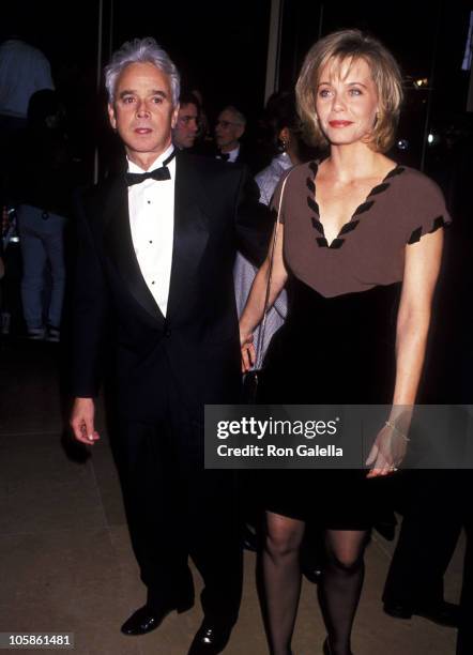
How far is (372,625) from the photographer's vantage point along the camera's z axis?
261 centimetres

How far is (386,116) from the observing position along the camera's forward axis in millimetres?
1951

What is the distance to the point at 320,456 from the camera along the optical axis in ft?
6.77

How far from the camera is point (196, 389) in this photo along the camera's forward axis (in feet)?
7.38

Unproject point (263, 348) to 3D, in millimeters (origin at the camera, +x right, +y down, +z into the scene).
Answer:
(116, 89, 3018)

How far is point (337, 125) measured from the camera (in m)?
1.94

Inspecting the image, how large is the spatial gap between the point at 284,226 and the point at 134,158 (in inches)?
20.9

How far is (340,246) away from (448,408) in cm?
77

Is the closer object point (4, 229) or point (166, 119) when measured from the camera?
point (166, 119)

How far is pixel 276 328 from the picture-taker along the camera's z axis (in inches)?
116

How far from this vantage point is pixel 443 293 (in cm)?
229

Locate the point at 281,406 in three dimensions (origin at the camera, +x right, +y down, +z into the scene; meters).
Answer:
(0.13, 0.23, 2.09)

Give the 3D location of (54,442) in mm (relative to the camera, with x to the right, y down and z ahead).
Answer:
(-1061, 669, 4121)

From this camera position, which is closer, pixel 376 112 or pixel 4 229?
pixel 376 112

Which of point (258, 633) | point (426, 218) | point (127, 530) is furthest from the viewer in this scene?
point (127, 530)

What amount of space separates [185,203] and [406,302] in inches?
30.0

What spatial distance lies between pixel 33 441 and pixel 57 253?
2.14 meters

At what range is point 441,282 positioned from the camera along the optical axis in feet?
7.52

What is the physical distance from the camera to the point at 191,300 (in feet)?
7.20

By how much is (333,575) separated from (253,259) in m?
1.02

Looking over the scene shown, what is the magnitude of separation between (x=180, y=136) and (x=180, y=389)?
2228 millimetres

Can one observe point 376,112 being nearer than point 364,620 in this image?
Yes

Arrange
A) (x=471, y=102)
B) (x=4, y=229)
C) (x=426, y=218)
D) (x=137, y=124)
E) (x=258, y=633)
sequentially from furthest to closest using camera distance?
(x=4, y=229) → (x=471, y=102) → (x=258, y=633) → (x=137, y=124) → (x=426, y=218)
